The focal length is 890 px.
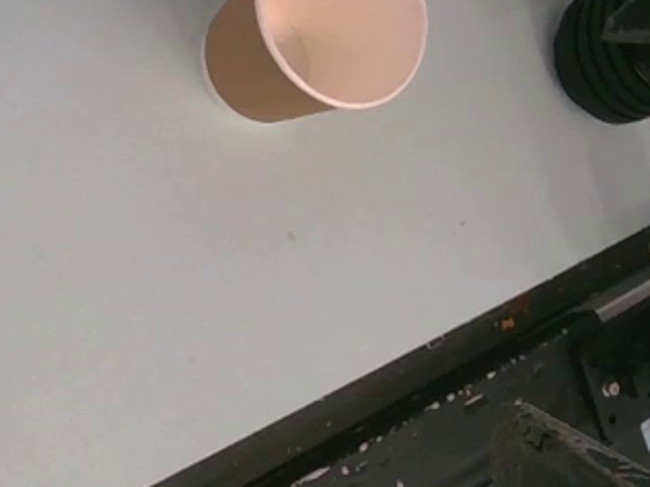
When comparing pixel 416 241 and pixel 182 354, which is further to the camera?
pixel 416 241

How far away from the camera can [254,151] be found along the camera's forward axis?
474 millimetres

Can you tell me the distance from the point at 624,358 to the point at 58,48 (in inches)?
15.88

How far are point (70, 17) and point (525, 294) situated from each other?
322mm

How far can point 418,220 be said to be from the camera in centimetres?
52.8

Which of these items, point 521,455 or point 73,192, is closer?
point 521,455

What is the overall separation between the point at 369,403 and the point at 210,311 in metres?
0.112

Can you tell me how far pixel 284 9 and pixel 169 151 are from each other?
0.326ft

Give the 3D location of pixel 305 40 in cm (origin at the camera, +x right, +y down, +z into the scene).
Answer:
(-1.2, -10.9, 49.0)

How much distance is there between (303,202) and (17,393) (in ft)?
0.602

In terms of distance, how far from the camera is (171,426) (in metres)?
0.433

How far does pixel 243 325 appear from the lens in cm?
46.0

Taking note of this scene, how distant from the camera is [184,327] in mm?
441

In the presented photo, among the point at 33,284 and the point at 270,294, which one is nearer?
the point at 33,284

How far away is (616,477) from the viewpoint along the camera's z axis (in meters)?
0.107

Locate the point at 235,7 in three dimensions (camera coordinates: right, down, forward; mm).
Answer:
(-42, -106, 408)

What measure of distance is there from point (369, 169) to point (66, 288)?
0.189m

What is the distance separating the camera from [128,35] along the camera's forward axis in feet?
1.450

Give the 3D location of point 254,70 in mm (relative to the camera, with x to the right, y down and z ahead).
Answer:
(-33, -77, 407)

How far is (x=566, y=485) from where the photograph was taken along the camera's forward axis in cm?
11.7

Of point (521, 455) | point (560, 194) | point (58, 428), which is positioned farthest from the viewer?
point (560, 194)

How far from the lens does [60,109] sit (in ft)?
1.375

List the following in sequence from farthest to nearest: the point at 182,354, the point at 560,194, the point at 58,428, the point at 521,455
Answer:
the point at 560,194 > the point at 182,354 > the point at 58,428 > the point at 521,455
